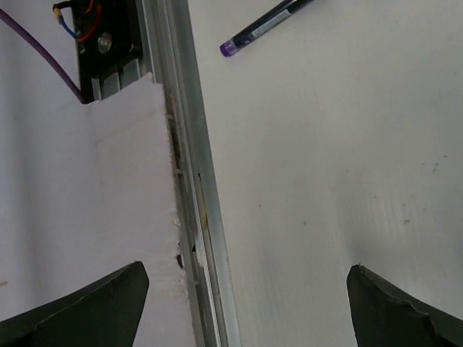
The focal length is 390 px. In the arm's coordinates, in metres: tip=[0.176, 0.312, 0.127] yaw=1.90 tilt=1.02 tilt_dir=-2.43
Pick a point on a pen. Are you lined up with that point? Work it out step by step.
Pen: at (241, 40)
Going straight down, the gripper lands at: (345, 260)
Offset right in the picture ≈ -0.073 m
Offset up in the picture ≈ 0.157 m
Picture right, in the arm's axes = (cos(yaw), sin(yaw)) = (cos(1.90), sin(1.90)) = (-0.323, 0.946)
Picture up, in the arm's axes = (-sin(yaw), cos(yaw)) = (-0.946, -0.323)
Move = offset right × picture right + offset up × picture up = -0.073 × (-0.323, 0.946) + 0.157 × (-0.946, -0.323) = (-0.125, -0.120) m
Target = tip + move = (0.176, 0.312) + (-0.125, -0.120) = (0.051, 0.192) m
Length of the move = √((-0.125)² + (-0.120)²) = 0.173 m
Lined up (within 0.02 m)? 0.173 ≥ 0.02, so no
